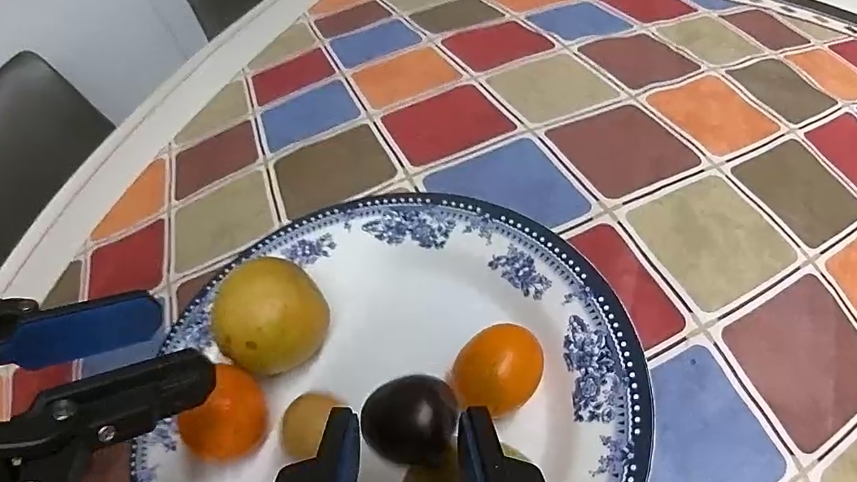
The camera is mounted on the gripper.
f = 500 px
Could you tell me the width of the dark purple fruit? No need to be exact. Answer: Approx. 2 cm.
depth of the plate at column 411, row 272
No need to be exact. Answer: Approx. 23 cm.
